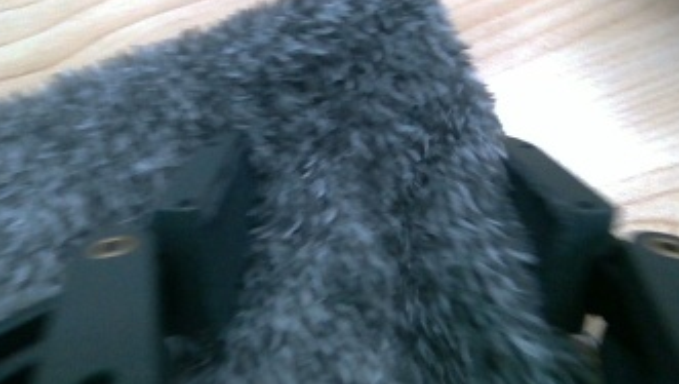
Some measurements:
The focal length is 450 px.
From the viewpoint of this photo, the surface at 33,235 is 9.6 cm away.
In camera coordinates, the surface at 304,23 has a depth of 10.8 cm.
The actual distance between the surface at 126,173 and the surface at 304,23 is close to 5.5 cm.
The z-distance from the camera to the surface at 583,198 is 7.6 cm.
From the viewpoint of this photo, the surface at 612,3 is 13.4 cm away.
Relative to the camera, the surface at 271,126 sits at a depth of 10.1 cm.
